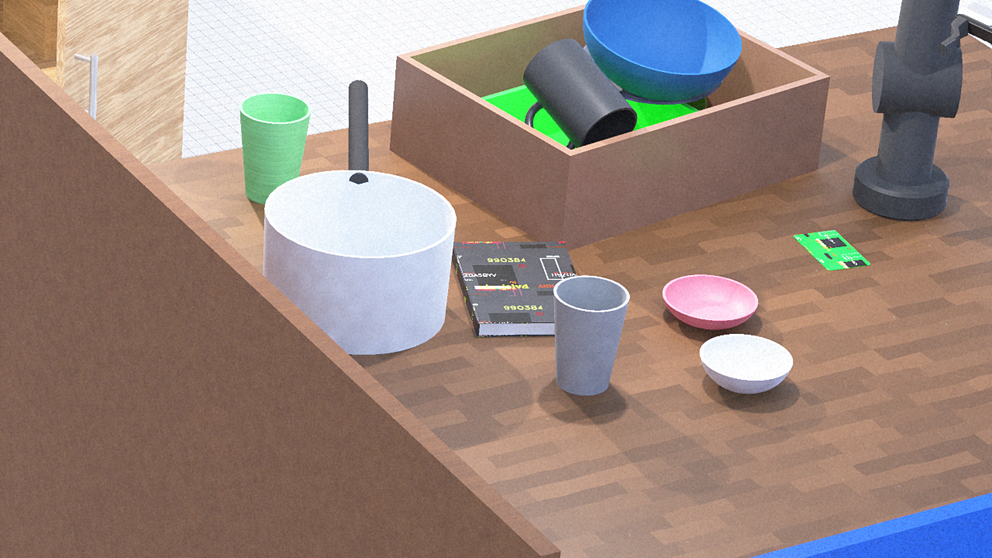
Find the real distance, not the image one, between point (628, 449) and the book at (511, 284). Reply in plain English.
33 cm

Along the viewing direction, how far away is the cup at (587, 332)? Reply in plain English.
Roughly 369 cm.

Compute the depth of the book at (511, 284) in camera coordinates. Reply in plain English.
Roughly 390 cm.

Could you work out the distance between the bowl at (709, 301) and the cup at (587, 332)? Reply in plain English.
28 cm

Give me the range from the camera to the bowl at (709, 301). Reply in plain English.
Its depth is about 393 cm.

